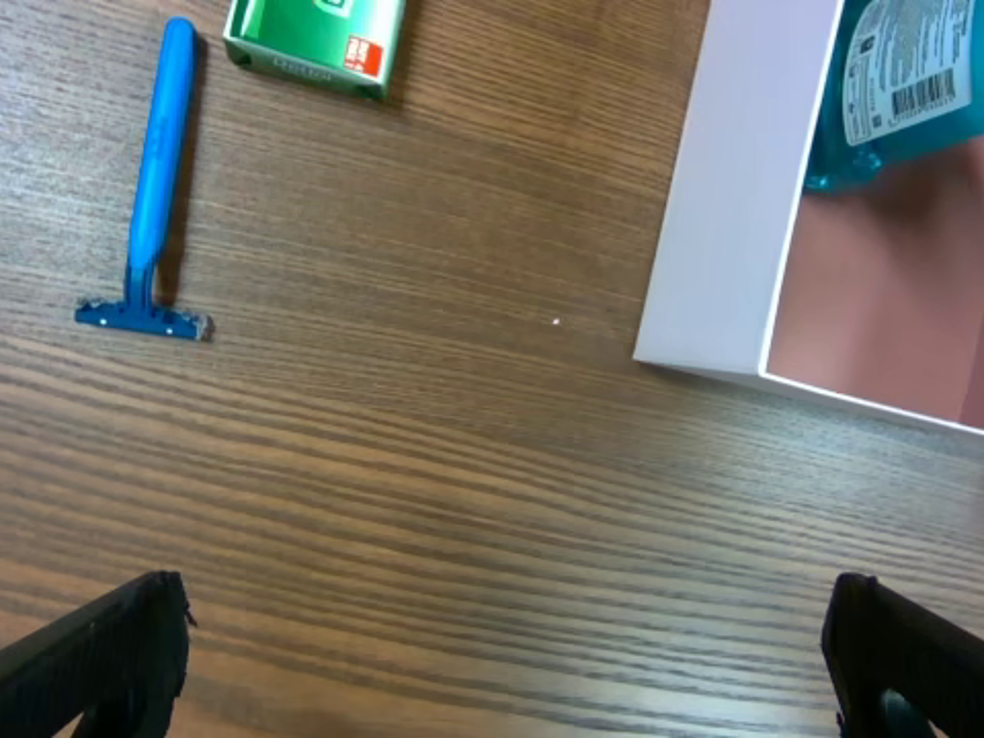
After swapping the positions of the bottle at (x=952, y=70) and the green packet at (x=324, y=42) in an editor, which side of the bottle at (x=952, y=70) is the green packet at (x=324, y=42) on, left or right?
A) left
B) right
B)

For the green packet at (x=324, y=42) to have a larger x coordinate than the bottle at (x=952, y=70), which way must the x-axis increase across the image: left or right?
A) right
B) left
B)

